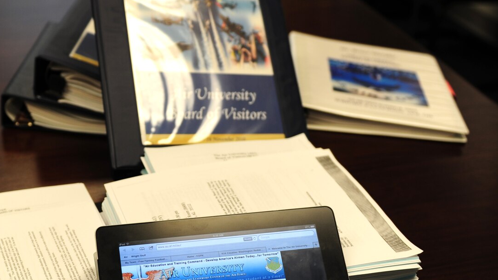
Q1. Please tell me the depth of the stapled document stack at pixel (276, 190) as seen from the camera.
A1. 39.1 inches

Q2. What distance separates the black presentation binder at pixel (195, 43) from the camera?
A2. 46.0 inches

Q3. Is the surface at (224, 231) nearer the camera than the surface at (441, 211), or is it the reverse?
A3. the surface at (224, 231)

